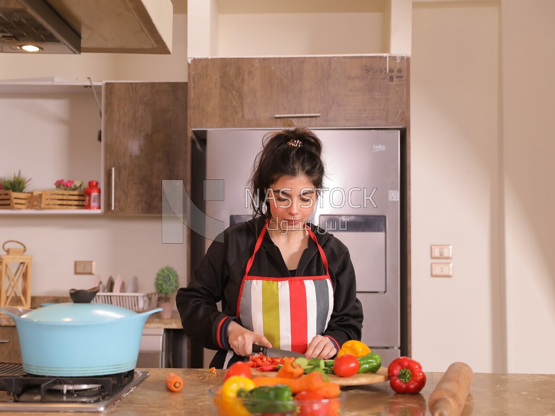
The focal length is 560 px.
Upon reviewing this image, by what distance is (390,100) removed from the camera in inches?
102

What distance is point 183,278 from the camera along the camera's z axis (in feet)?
10.5

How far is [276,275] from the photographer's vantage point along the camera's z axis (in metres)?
1.65

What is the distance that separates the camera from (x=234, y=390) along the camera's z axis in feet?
2.98

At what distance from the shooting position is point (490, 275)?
10.3 feet

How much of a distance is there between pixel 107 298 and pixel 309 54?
1729 millimetres

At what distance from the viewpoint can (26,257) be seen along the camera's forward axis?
2.95 m

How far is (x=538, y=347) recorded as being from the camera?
10.0 feet

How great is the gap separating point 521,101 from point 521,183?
1.48 ft

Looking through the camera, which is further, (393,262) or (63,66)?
(63,66)

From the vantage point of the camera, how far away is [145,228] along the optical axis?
3.20 meters

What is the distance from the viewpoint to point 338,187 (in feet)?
8.39

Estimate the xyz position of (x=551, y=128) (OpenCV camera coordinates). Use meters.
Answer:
(1.50, -0.43, 3.12)

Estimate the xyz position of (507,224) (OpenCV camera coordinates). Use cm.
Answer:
(126, 9, 310)

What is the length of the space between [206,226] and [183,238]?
63cm

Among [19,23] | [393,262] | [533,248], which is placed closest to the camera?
[19,23]

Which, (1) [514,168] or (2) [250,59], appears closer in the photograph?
(2) [250,59]

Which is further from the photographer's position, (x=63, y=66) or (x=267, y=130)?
(x=63, y=66)

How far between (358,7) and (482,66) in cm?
77

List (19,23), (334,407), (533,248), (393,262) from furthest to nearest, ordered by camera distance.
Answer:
(533,248)
(393,262)
(19,23)
(334,407)

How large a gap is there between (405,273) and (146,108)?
60.3 inches

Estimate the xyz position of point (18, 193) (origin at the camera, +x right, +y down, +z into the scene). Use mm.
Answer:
(-1392, -80, 3009)

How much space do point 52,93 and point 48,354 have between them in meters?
2.47
